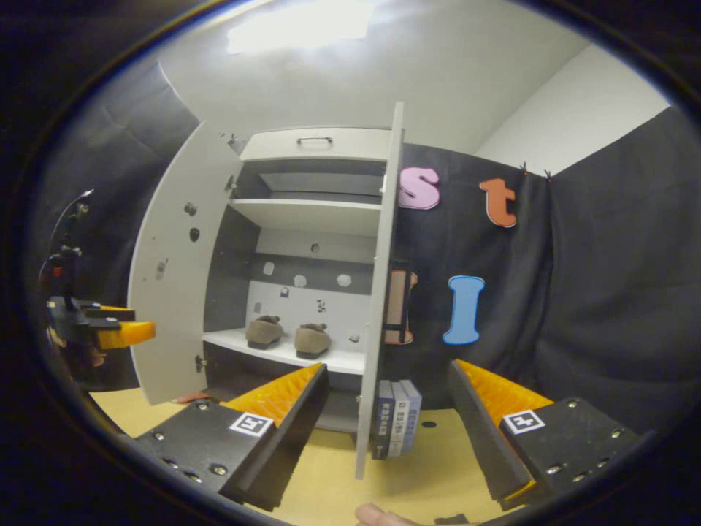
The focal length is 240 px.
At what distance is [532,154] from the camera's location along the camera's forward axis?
3.438 ft

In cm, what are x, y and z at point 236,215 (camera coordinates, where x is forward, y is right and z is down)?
(69.7, -38.0, -17.7)

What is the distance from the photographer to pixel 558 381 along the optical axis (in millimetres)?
545

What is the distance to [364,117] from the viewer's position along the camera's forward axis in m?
1.75

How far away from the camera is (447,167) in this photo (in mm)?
935

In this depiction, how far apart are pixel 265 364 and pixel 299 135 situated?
89.5 cm

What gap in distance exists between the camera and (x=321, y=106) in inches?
63.44

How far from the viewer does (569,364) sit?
532 millimetres

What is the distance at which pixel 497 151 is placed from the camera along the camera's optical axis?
1.50 m

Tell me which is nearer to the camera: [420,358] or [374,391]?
[374,391]

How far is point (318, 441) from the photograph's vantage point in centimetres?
48.5

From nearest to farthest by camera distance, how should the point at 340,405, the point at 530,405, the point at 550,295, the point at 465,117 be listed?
the point at 530,405 → the point at 340,405 → the point at 550,295 → the point at 465,117

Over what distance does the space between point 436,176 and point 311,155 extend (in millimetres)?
587

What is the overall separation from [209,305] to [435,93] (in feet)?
7.04

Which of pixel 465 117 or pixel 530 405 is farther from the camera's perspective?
pixel 465 117

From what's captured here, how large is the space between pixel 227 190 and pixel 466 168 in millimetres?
1002

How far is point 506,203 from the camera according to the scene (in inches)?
33.95

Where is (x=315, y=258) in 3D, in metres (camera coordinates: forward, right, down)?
(0.837, -0.126, -0.017)

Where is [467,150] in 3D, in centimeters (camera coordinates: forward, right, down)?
(199.8, 118.9, -139.2)

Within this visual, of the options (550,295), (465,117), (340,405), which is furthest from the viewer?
(465,117)

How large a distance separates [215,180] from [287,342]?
1.946 ft

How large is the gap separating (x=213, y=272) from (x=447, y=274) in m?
0.82
